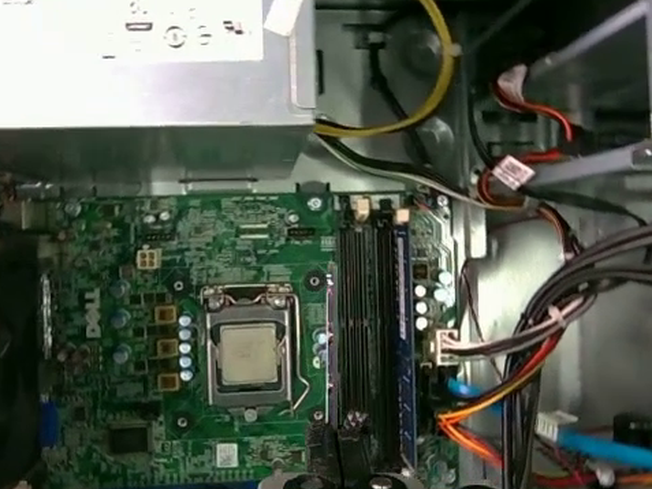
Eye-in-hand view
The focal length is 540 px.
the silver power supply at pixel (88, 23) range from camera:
15 centimeters
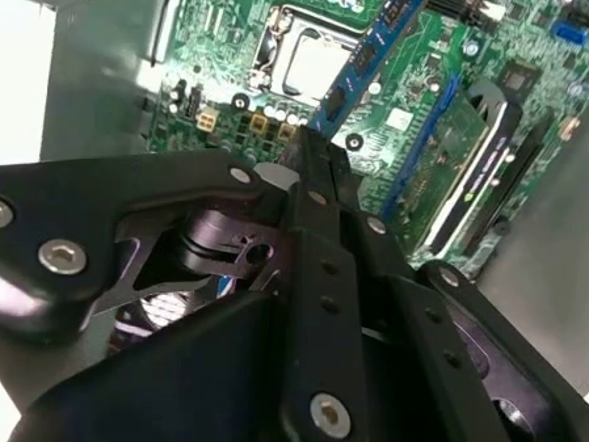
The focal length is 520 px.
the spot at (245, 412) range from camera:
7 centimeters
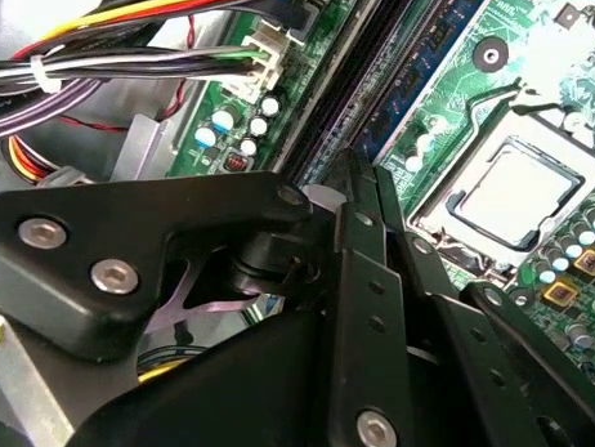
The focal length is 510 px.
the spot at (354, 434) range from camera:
6 centimeters
